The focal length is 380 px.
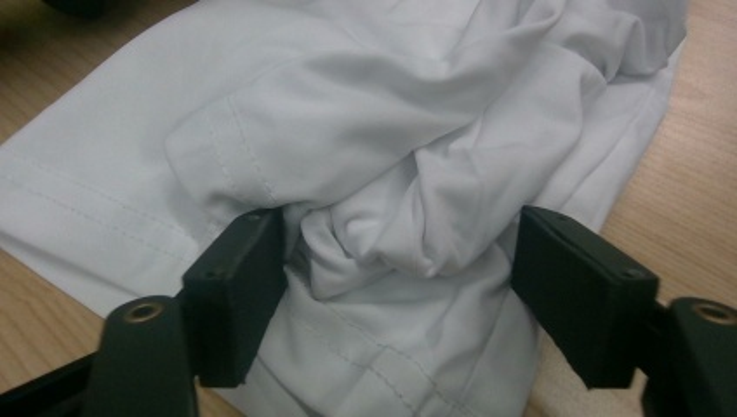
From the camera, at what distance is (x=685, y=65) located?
0.496 ft

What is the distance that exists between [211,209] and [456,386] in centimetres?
6.9

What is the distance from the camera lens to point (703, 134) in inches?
5.20

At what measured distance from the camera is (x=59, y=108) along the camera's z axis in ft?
0.397

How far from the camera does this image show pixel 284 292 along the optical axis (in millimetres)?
90

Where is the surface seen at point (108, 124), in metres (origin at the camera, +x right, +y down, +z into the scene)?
(-0.080, -0.026, 0.116)

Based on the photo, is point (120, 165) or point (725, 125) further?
point (725, 125)

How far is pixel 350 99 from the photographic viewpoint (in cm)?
8.8

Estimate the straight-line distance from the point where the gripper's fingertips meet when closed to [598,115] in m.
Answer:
0.072

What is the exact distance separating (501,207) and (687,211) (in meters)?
0.075

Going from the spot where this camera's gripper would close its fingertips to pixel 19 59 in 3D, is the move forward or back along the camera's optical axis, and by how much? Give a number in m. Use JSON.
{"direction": "forward", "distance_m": 0.043}

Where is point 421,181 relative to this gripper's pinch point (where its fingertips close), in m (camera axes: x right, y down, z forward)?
(0.003, -0.012, -0.028)

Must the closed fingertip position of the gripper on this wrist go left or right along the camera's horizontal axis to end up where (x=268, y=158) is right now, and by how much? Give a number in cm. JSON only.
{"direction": "left", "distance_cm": 3.1}

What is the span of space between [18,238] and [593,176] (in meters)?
0.152

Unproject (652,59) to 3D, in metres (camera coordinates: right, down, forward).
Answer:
(0.094, -0.049, 0.124)

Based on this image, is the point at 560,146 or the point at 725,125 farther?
the point at 725,125

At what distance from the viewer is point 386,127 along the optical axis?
88 millimetres

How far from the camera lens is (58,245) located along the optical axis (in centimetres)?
9.5

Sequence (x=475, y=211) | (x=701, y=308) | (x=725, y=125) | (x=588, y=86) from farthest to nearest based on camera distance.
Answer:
1. (x=725, y=125)
2. (x=588, y=86)
3. (x=475, y=211)
4. (x=701, y=308)

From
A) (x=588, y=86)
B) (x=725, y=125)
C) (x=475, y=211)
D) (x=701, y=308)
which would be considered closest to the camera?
(x=701, y=308)

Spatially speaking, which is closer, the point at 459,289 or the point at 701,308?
the point at 701,308

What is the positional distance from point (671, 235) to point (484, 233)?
0.229ft

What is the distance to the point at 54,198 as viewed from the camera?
4.01 inches

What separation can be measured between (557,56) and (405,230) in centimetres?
6.6

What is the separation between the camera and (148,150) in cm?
10.9

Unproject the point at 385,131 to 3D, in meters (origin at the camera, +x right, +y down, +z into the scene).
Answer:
(0.004, -0.018, 0.088)
